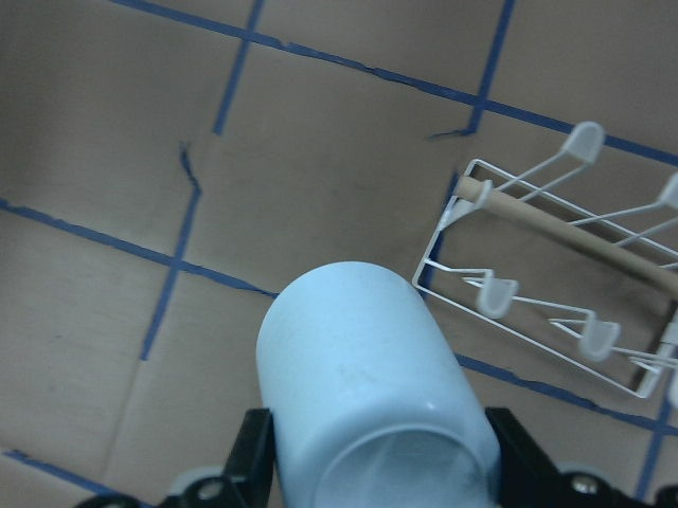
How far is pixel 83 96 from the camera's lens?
504 mm

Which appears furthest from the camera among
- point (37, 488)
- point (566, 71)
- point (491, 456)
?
point (37, 488)

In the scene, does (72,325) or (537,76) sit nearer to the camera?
(537,76)

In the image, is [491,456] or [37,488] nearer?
[491,456]

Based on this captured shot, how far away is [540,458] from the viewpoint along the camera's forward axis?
12.1 centimetres

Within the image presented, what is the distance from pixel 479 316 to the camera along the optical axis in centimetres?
45.7

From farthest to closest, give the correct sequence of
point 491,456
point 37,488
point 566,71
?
point 37,488
point 566,71
point 491,456

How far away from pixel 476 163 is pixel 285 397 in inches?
14.79

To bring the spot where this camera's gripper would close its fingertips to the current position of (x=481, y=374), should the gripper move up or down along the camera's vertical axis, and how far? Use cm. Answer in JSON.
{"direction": "down", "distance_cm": 5.5}

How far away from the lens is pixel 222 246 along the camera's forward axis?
1.587 ft

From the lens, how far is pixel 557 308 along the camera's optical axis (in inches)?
17.78

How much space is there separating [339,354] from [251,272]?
1.164 ft

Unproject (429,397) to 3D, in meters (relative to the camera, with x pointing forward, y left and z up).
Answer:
(0.123, -0.021, -0.037)

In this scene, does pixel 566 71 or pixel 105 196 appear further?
pixel 105 196

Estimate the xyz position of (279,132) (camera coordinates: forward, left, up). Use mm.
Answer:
(483, 65, 117)

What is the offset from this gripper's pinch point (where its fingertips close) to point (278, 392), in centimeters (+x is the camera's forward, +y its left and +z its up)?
(-1.6, 3.0, 1.9)

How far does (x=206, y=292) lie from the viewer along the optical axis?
48.3 centimetres

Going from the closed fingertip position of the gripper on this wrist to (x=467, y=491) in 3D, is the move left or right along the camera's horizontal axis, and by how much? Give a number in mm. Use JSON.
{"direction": "right", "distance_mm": 21}

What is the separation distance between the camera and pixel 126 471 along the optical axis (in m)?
0.483

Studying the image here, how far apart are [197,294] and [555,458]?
1.216 ft

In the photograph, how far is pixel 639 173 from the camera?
450 mm

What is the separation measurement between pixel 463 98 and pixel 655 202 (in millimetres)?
200

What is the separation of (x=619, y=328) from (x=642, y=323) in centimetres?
2.8

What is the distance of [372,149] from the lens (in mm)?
474

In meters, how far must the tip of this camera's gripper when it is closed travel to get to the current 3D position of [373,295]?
0.045

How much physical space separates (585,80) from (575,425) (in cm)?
32.0

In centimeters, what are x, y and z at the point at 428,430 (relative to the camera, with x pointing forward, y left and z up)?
(12.0, -2.0, -4.4)
